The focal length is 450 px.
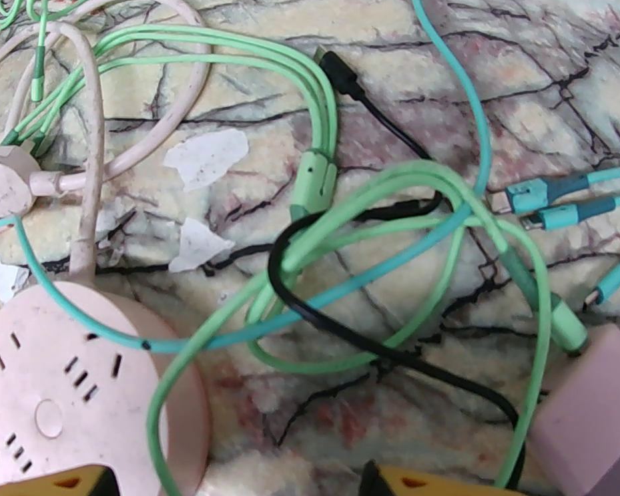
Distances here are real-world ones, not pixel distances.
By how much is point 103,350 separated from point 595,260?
0.166m

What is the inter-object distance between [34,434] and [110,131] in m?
0.138

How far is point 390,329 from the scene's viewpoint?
140mm

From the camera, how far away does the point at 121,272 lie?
167 mm

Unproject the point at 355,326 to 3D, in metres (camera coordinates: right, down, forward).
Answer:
(0.015, 0.025, 0.143)

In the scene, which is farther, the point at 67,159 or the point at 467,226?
the point at 67,159

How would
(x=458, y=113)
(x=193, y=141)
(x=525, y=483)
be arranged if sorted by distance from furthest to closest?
(x=193, y=141) → (x=458, y=113) → (x=525, y=483)

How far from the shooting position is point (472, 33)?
161 mm

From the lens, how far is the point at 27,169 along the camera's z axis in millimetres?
168

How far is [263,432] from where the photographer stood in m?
0.139

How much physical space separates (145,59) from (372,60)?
0.105 m

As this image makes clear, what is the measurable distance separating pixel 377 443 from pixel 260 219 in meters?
0.087

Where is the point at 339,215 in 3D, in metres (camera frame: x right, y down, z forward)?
(0.008, -0.009, 0.129)

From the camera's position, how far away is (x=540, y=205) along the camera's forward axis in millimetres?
133

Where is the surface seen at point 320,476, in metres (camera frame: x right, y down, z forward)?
(0.006, 0.074, 0.131)

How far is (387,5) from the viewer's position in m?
0.174

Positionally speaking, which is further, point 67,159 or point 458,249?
point 67,159

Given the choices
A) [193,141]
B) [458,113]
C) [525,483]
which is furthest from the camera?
[193,141]

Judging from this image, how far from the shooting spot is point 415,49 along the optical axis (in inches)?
6.49

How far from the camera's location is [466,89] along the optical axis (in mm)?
153

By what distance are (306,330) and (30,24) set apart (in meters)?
0.286

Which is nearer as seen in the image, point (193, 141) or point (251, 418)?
point (251, 418)

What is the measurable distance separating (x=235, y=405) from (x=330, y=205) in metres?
0.074
